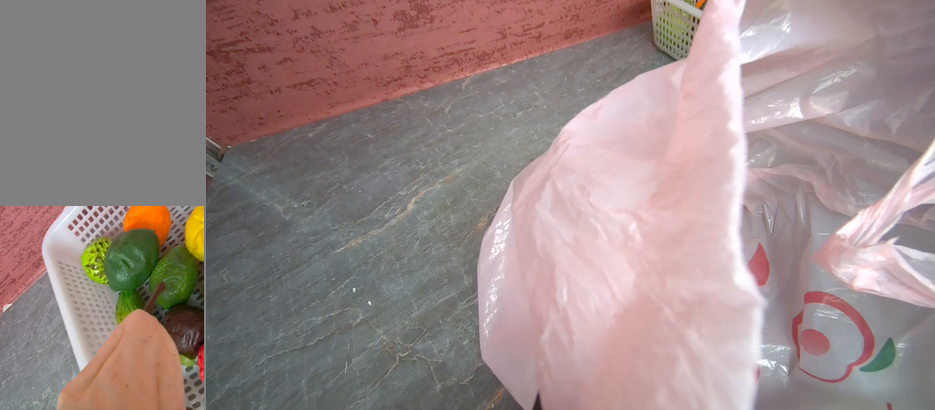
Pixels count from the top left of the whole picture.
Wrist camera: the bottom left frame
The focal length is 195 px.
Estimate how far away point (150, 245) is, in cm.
24.3
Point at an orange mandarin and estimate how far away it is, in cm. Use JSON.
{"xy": [146, 217], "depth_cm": 27.7}
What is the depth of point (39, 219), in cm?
38.0
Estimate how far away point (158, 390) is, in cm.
8.2
